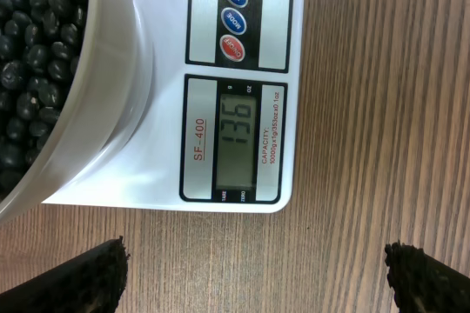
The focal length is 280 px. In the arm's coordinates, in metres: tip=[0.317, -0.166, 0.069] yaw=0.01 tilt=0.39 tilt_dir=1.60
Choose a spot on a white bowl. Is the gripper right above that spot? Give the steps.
White bowl: at (88, 136)
Where the gripper would land: (264, 209)
Offset right in the picture ≈ -0.053 m
Offset up in the picture ≈ 0.041 m
Picture right, in the arm's axes = (cos(yaw), sin(yaw)) = (cos(0.01), sin(0.01)) = (1.000, 0.010)
Picture up, in the arm's axes = (-sin(yaw), cos(yaw)) = (-0.010, 1.000)
Move = offset right · picture right + offset up · picture up = -0.053 · (1.000, 0.010) + 0.041 · (-0.010, 1.000) = (-0.053, 0.040) m
Target = tip + move = (0.317, -0.166) + (-0.053, 0.040) = (0.264, -0.126) m
Distance to move = √((-0.053)² + 0.040²) = 0.066 m
Lined up (within 0.02 m)? 0.066 ≥ 0.02, so no
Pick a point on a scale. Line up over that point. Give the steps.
Scale: at (204, 160)
Where the gripper would land: (264, 209)
Offset right in the picture ≈ -0.033 m
Offset up in the picture ≈ 0.028 m
Picture right, in the arm's axes = (cos(yaw), sin(yaw)) = (cos(0.01), sin(0.01)) = (1.000, 0.010)
Picture up, in the arm's axes = (-sin(yaw), cos(yaw)) = (-0.010, 1.000)
Move = offset right · picture right + offset up · picture up = -0.033 · (1.000, 0.010) + 0.028 · (-0.010, 1.000) = (-0.033, 0.028) m
Target = tip + move = (0.317, -0.166) + (-0.033, 0.028) = (0.284, -0.138) m
Distance to move = √((-0.033)² + 0.028²) = 0.043 m
Lined up to begin with (within 0.02 m)? 0.043 ≥ 0.02, so no
